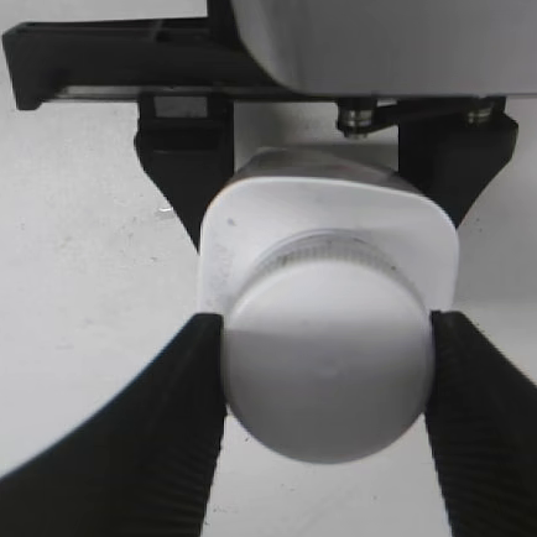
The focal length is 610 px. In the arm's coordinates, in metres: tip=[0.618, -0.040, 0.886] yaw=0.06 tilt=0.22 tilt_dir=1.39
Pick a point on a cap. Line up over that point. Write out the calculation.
Cap: at (328, 374)
Going straight down, the gripper lands at: (329, 360)
Offset right in the image ≈ -0.001 m
Offset up in the image ≈ 0.004 m
Image right, in the arm's axes = (cos(yaw), sin(yaw)) = (cos(0.06), sin(0.06)) = (0.998, 0.060)
Image up, in the arm's axes = (-sin(yaw), cos(yaw)) = (-0.060, 0.998)
Move = offset right × image right + offset up × image up = -0.001 × (0.998, 0.060) + 0.004 × (-0.060, 0.998) = (-0.001, 0.004) m
Goal = tip + move = (0.618, -0.040) + (-0.001, 0.004) = (0.617, -0.036) m
Distance to move = √((-0.001)² + 0.004²) = 0.004 m
Lined up to begin with (within 0.02 m)? 0.004 < 0.02, so yes
